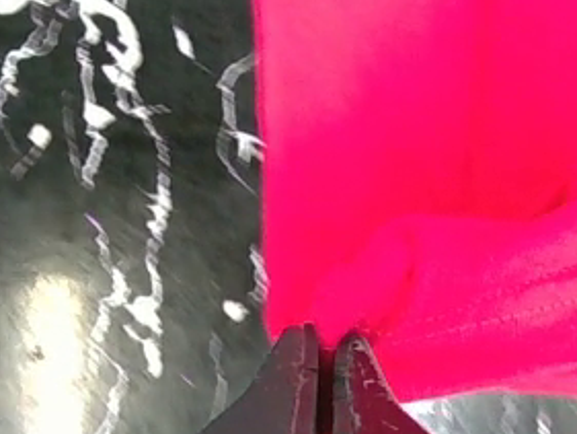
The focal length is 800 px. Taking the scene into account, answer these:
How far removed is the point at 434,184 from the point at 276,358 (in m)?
0.168

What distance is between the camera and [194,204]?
0.286m

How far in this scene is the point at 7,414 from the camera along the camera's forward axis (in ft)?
0.922

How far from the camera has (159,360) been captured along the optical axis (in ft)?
0.930

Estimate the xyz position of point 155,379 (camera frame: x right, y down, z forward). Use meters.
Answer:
(-0.047, 0.057, 0.283)

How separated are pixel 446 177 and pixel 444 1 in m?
0.062

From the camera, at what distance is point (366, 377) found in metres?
0.116

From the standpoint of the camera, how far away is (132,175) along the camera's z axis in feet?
0.936

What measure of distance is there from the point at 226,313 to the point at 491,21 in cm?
14.0

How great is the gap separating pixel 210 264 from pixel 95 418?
6.7cm

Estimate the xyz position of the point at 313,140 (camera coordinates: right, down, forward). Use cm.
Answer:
(0.9, -2.7, 28.5)

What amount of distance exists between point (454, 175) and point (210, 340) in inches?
4.11

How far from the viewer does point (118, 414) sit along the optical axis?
0.282m

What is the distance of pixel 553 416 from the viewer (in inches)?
11.28

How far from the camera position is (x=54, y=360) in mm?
282

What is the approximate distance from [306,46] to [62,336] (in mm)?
133

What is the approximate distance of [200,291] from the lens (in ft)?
0.934

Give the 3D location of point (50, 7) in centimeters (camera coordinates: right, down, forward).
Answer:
(-8.2, -7.2, 28.7)
